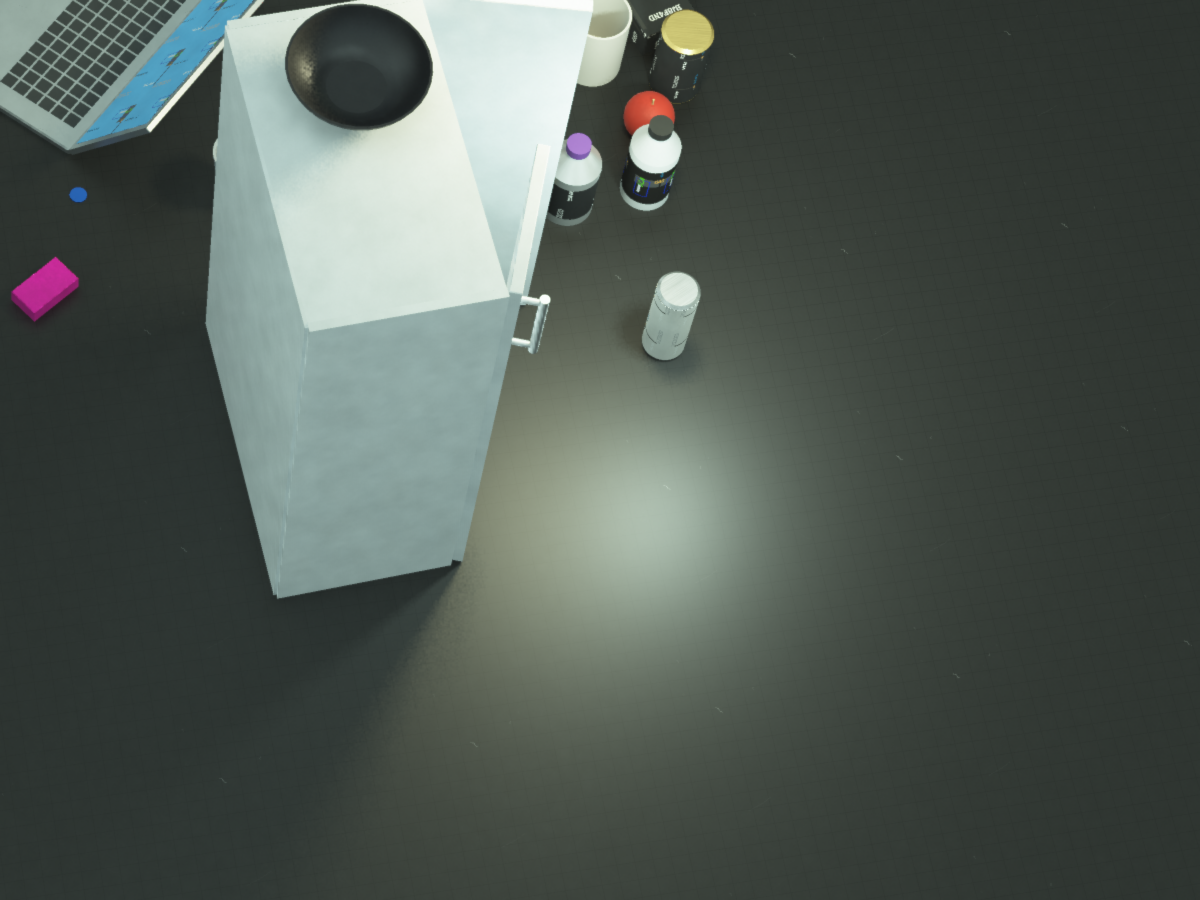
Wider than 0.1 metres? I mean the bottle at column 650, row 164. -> no
